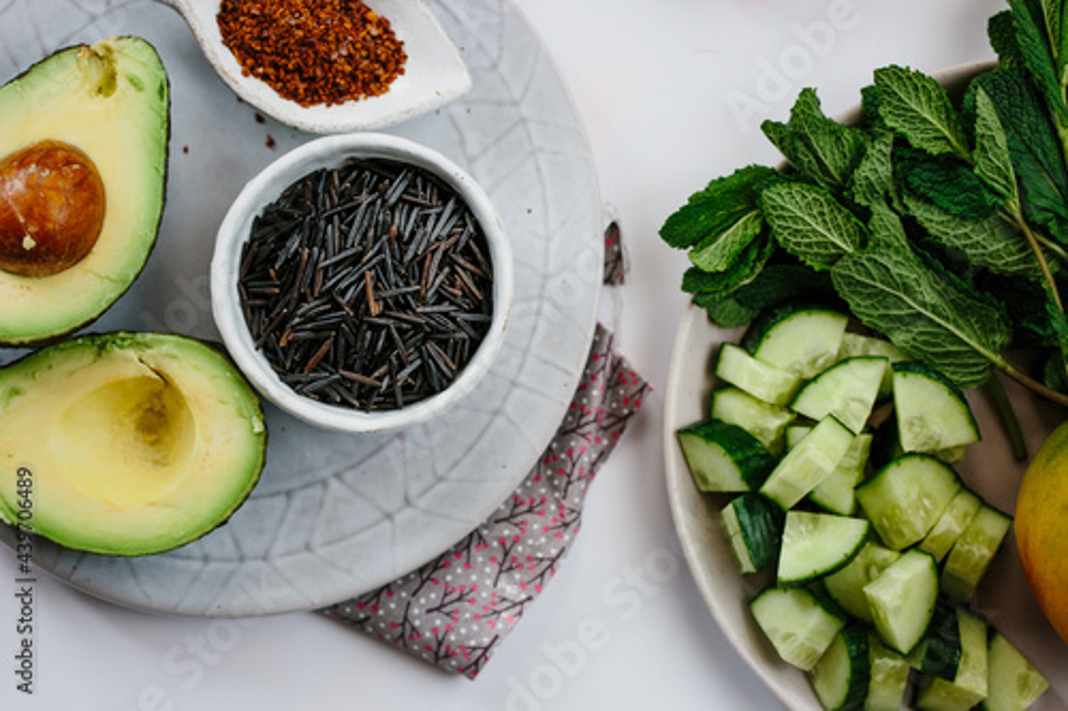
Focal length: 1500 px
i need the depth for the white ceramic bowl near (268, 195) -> Approximately 455 mm.
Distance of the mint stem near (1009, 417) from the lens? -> Somewhere near 504 mm.
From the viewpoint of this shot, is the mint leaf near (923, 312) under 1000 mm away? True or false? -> True.
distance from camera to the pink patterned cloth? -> About 512 mm from the camera.
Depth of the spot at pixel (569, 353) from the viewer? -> Depth: 483 mm.
